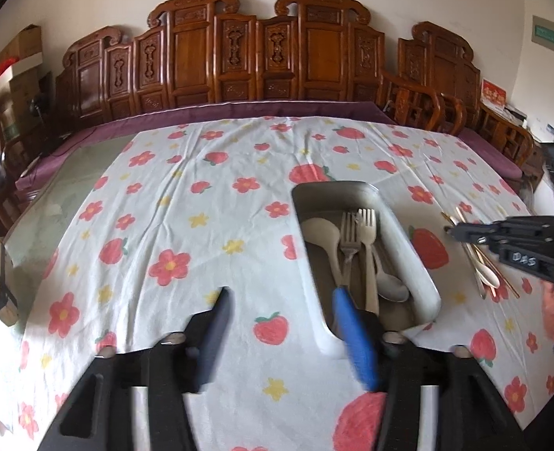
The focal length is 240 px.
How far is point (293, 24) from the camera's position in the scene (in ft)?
3.01

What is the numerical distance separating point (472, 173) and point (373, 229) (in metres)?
0.46

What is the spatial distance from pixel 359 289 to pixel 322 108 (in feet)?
3.23

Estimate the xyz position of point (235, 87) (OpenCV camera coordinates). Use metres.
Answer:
(-0.217, -0.708, 1.090)

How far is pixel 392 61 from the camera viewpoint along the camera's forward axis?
1.04m

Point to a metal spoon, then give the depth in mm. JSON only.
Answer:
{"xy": [393, 290], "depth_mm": 229}

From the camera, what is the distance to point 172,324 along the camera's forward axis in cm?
22.0

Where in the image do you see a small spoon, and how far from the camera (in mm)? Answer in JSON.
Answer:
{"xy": [485, 274], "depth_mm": 252}

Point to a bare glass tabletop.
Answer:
[73,184]

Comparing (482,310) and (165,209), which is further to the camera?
(165,209)

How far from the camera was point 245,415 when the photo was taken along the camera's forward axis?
0.527 ft

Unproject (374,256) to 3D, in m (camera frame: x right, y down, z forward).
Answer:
(0.119, 0.037, 0.278)

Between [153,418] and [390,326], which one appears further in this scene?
[390,326]

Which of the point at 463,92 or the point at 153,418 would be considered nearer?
the point at 153,418

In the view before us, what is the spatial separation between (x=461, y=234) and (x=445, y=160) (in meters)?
0.44

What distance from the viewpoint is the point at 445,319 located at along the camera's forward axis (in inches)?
8.56

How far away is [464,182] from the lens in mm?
432

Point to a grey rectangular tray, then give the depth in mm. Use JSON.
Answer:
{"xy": [419, 262], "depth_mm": 215}

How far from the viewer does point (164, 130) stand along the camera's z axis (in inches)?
22.93

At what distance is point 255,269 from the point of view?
0.899 ft

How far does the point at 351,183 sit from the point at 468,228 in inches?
6.51
